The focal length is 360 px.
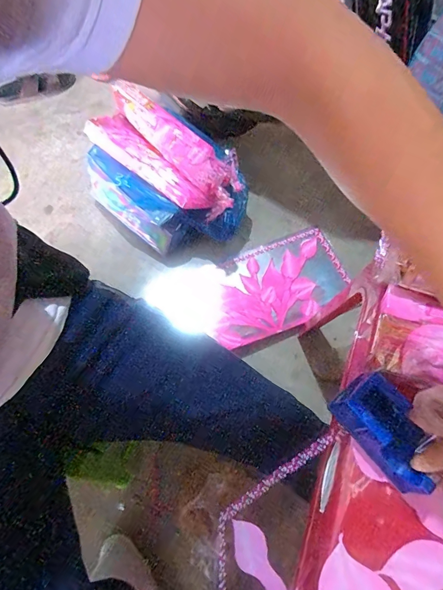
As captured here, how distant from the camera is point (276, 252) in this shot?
3.354 ft

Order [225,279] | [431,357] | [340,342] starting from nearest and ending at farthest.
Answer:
1. [431,357]
2. [340,342]
3. [225,279]

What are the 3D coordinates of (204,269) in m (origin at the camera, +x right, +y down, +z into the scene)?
(-0.047, -0.072, 1.000)

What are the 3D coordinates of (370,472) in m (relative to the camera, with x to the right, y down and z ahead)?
(0.145, 0.173, 0.346)

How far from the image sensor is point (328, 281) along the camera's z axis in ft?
3.199

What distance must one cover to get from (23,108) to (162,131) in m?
0.715

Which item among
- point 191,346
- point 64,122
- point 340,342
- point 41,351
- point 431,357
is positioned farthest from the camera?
point 64,122

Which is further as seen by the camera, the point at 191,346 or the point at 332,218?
the point at 332,218

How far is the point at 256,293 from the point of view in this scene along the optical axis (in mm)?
967

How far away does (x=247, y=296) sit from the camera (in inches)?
38.06

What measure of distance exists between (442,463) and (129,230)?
931 millimetres

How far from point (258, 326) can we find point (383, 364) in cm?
58.0

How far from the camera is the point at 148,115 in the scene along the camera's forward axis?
871mm

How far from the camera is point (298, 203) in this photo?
1.054 metres

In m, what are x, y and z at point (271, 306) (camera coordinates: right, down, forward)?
(0.132, 0.030, 0.945)

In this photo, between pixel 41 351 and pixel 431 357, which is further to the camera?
pixel 41 351

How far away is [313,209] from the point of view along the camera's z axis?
1038 mm

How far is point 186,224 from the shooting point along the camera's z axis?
0.914m

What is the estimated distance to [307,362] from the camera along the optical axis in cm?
88.5

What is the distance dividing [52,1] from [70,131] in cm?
120.5

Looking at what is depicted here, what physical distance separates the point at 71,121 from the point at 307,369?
1.133m

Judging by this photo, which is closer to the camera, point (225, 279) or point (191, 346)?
point (191, 346)

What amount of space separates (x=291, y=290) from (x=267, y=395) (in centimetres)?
44.0
